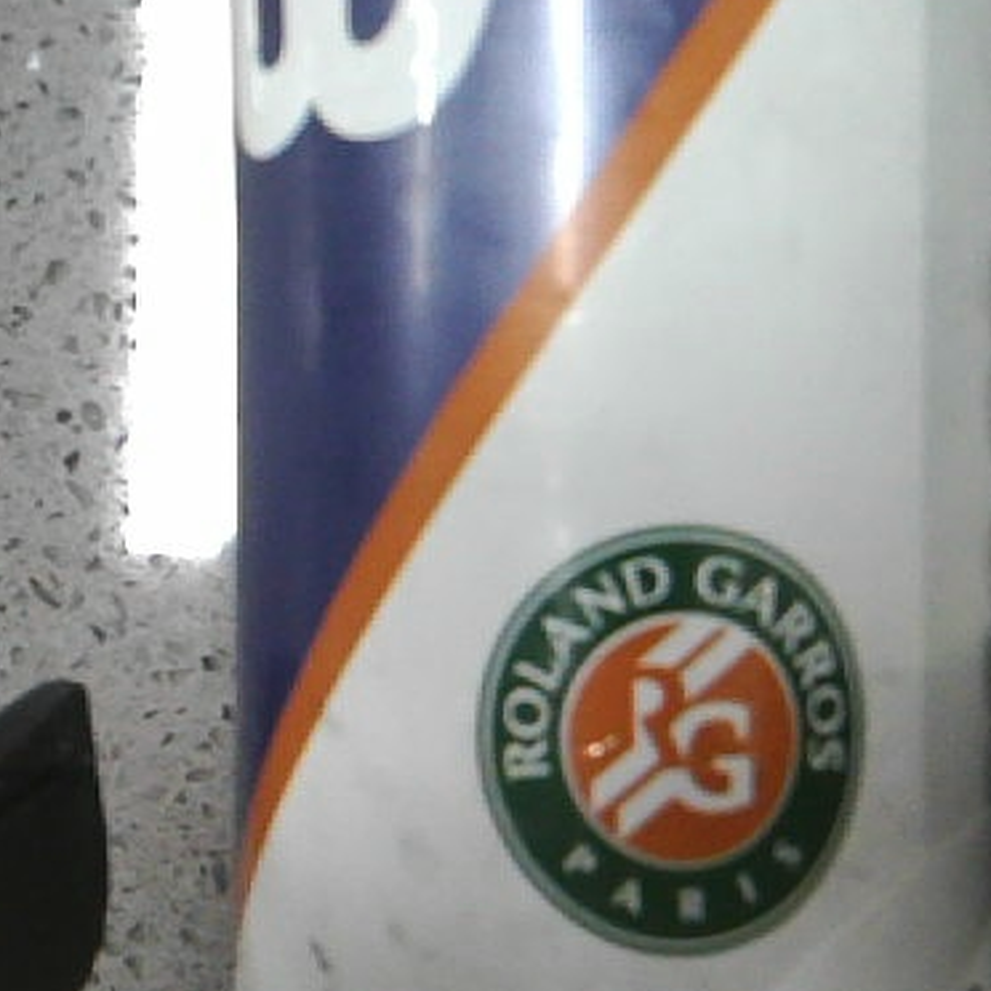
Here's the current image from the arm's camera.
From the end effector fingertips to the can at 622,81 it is 6.4 centimetres.
